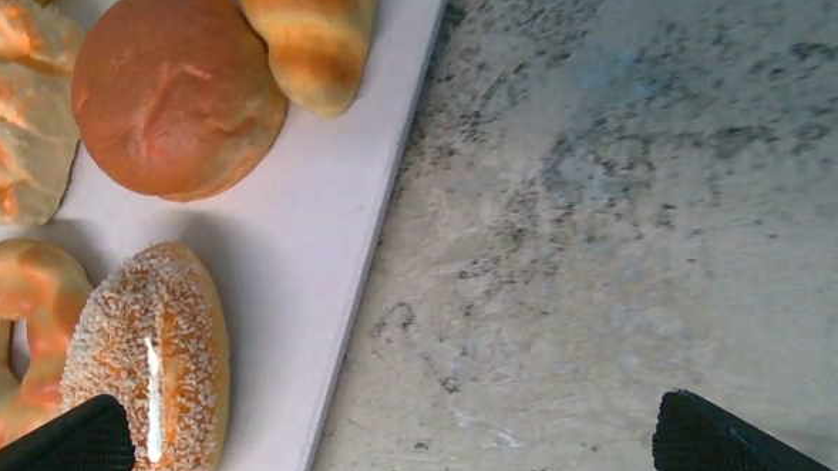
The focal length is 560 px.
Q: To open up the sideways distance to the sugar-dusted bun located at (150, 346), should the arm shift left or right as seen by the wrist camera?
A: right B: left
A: A
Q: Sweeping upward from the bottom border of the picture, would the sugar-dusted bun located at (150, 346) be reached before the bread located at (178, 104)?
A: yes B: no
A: A
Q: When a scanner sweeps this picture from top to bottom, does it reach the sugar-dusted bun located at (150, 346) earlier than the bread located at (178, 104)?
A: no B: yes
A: A
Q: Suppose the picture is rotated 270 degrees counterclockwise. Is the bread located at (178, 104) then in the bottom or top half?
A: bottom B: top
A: B
